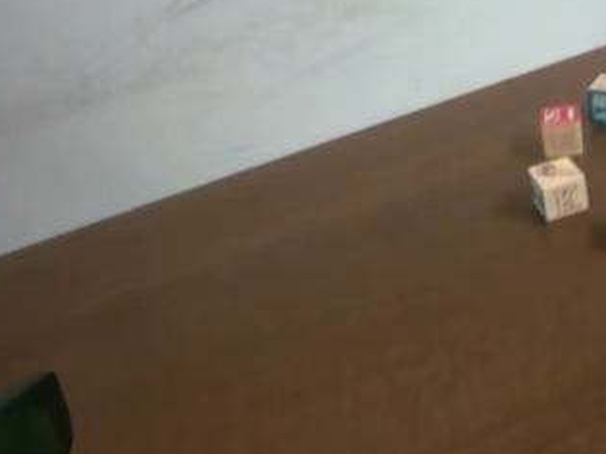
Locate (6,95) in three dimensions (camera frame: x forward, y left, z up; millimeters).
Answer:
(584, 262, 119)

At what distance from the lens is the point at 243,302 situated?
470 mm

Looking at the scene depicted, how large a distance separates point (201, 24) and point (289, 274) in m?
0.248

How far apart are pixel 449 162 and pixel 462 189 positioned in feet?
0.156

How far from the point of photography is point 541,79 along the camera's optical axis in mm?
600

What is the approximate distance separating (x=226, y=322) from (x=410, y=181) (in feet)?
0.630

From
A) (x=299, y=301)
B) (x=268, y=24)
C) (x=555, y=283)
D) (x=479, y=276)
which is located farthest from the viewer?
(x=268, y=24)

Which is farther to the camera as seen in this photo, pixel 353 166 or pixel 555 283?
pixel 353 166

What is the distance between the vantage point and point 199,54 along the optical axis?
0.579m

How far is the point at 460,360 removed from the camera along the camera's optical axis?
0.354 meters

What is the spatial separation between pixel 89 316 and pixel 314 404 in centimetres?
23.5

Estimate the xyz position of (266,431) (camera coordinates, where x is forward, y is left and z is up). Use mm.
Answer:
(365, 19, -115)

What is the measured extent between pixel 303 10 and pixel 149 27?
13.8 centimetres

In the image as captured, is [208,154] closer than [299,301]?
No

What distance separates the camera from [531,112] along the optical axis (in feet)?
1.815

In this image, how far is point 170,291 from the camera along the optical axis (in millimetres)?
515

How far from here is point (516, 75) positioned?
622 millimetres

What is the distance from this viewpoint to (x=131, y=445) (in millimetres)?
393

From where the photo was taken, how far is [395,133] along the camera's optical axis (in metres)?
0.609

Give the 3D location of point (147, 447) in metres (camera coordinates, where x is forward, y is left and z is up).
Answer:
(0.387, 0.089, -0.128)

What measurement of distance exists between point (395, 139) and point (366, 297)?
22.1 centimetres

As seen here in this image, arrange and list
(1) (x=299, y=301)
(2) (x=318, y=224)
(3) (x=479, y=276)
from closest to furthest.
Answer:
(3) (x=479, y=276)
(1) (x=299, y=301)
(2) (x=318, y=224)

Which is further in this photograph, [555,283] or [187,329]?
[187,329]
